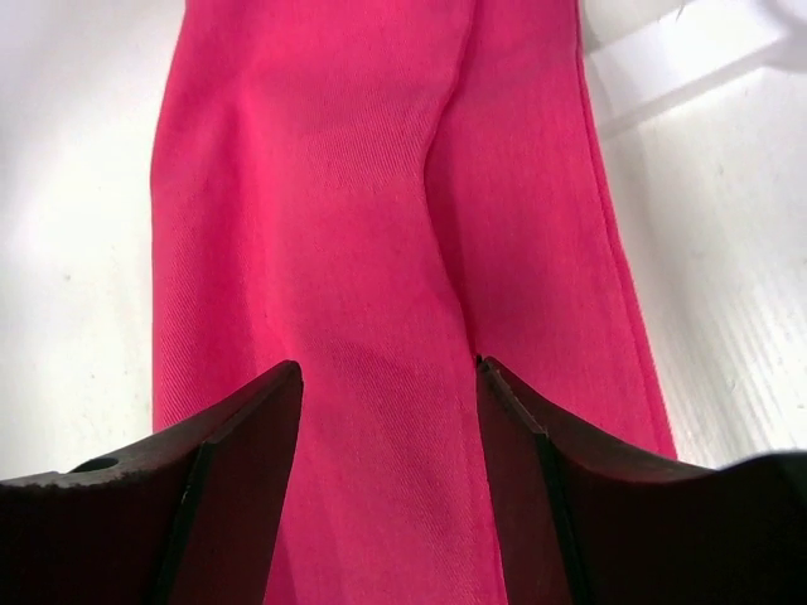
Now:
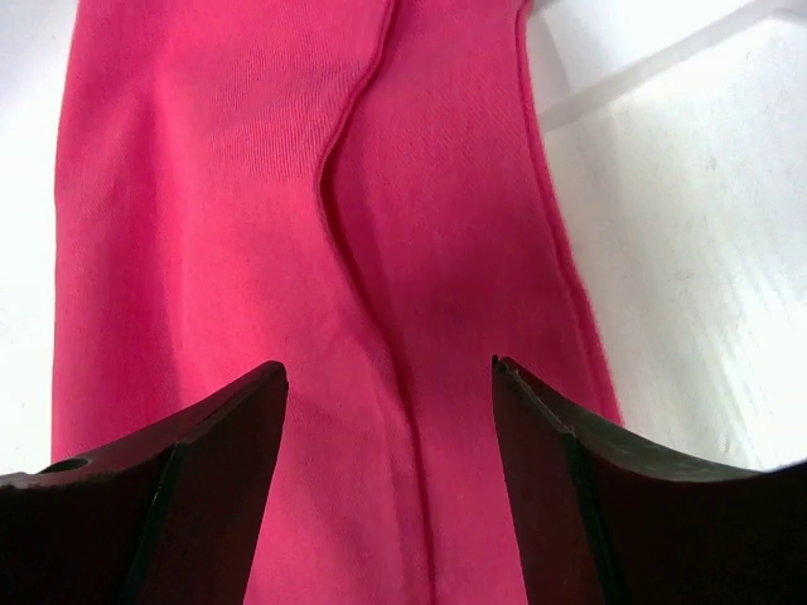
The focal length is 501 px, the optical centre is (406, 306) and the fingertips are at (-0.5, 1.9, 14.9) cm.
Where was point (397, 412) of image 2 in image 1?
[467, 364]
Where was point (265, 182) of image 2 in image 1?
[371, 172]
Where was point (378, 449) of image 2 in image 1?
[448, 395]
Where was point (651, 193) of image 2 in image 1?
[673, 192]
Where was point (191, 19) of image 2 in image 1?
[274, 43]
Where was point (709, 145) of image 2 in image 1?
[717, 157]
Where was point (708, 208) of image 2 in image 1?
[717, 204]
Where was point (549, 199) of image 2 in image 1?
[603, 191]
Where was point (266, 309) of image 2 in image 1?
[352, 280]
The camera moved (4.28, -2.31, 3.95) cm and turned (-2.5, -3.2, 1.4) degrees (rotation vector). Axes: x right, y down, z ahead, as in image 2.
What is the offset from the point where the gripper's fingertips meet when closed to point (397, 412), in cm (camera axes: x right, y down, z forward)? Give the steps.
Match in image 1: (467, 364)
Lens distortion: small
Without the rotation = (467, 364) rotated by (2.5, 3.2, -1.4) degrees = (496, 340)
Shift in x = 496 - 397 = 99 px
Pixels from centre = 496 - 406 = 90 px
Depth = (focal length * move right - pixels from centre * move ahead) / shift = (501 * 4.28 - 90 * 3.95) / 99 = (2144.28 - 355.5) / 99 = 1788.78 / 99 = 18.1 cm
Right of the camera = (x - centre x) * depth / focal length = (397 - 406) * 18.1 / 501 = -0.3 cm
Down from the camera = (y - centre y) * depth / focal length = (412 - 306) * 18.1 / 501 = 3.8 cm
From the fingertips = (right, down, depth) - fingertips = (-0.3, 3.8, 18.1) - (-0.5, 1.9, 14.9) = (0.2, 1.9, 3.2) cm
Between the fingers? no
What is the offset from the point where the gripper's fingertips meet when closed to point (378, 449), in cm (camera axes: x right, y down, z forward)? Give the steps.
Match in image 1: (448, 395)
Lens distortion: small
Without the rotation = (448, 395) rotated by (2.5, 3.2, -1.4) degrees = (478, 372)
Shift in x = 478 - 378 = 100 px
Pixels from centre = 478 - 406 = 72 px
Depth = (focal length * move right - pixels from centre * move ahead) / shift = (501 * 4.28 - 72 * 3.95) / 100 = (2144.28 - 284.4) / 100 = 1859.88 / 100 = 18.6 cm
Right of the camera = (x - centre x) * depth / focal length = (378 - 406) * 18.6 / 501 = -1.0 cm
Down from the camera = (y - centre y) * depth / focal length = (449 - 306) * 18.6 / 501 = 5.3 cm
From the fingertips = (right, down, depth) - fingertips = (-1.0, 5.3, 18.6) - (-0.5, 1.9, 14.9) = (-0.5, 3.4, 3.7) cm
Between the fingers? no
